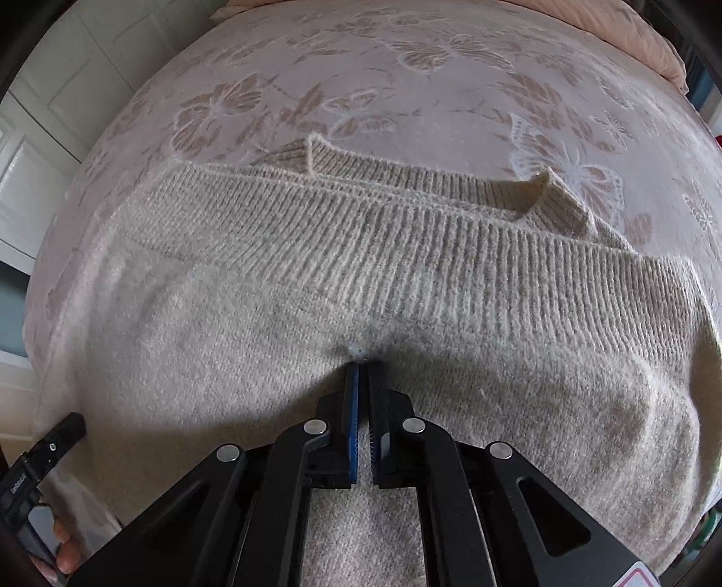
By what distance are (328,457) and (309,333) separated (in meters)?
0.059

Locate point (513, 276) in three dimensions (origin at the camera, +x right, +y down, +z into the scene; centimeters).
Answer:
(7.1, -1.3, 11.6)

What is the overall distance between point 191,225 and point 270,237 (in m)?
0.066

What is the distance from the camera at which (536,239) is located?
11.9cm

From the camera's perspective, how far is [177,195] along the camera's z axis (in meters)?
0.164

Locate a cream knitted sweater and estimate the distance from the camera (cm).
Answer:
(361,289), 12.1 cm

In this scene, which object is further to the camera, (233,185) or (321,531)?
(233,185)

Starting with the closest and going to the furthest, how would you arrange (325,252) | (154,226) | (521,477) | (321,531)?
(521,477) → (321,531) → (325,252) → (154,226)

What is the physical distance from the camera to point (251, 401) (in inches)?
4.27

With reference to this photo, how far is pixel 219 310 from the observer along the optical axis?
0.122 meters

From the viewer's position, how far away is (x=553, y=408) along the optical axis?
0.301ft

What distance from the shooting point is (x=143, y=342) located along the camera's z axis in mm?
119

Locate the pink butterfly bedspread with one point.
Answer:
[406,72]

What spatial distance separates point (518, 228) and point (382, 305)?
81 millimetres

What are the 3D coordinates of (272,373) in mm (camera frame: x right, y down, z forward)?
(-37, 29, 112)

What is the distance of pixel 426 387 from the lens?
0.107 m

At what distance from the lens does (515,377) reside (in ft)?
0.324

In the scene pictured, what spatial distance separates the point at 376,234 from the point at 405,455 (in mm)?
99

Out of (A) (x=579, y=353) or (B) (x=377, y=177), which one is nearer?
(A) (x=579, y=353)
